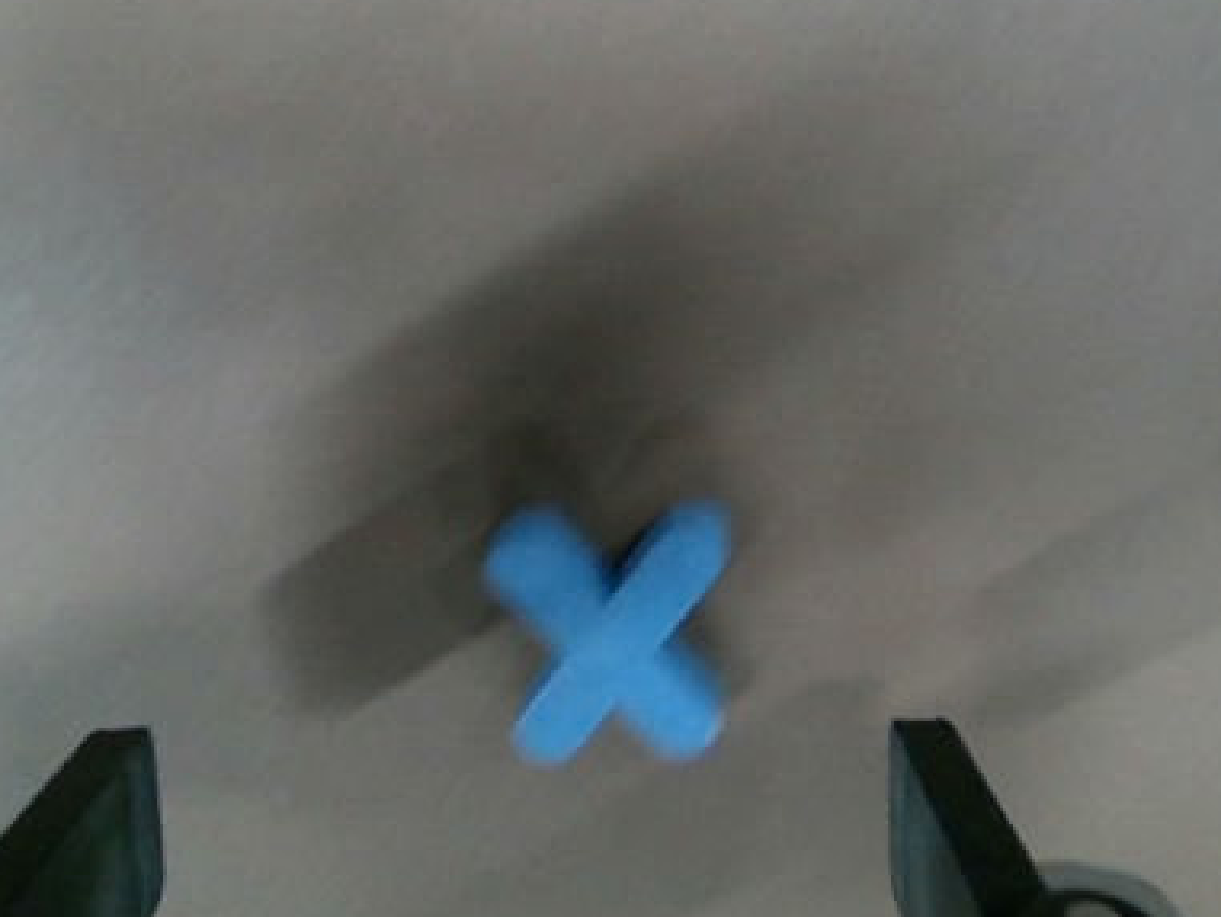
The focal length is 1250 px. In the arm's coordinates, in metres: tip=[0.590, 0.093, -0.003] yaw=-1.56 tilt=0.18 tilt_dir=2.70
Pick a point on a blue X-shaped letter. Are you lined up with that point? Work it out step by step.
Blue X-shaped letter: at (626, 668)
Spot straight below the gripper: (527, 742)
Offset right in the picture ≈ 0.014 m
Offset up in the picture ≈ 0.015 m
Picture right, in the arm's axes = (cos(yaw), sin(yaw)) = (cos(-1.56), sin(-1.56)) = (0.011, -1.000)
Picture up, in the arm's axes = (-sin(yaw), cos(yaw)) = (1.000, 0.011)
Move = offset right * picture right + offset up * picture up = 0.014 * (0.011, -1.000) + 0.015 * (1.000, 0.011) = (0.015, -0.014) m
New position = tip + move = (0.590, 0.093) + (0.015, -0.014) = (0.605, 0.079) m
Distance to move = sqrt(0.015^2 + (-0.014)^2) = 0.021 m
Lined up (within 0.02 m)? 0.021 >= 0.02, so no
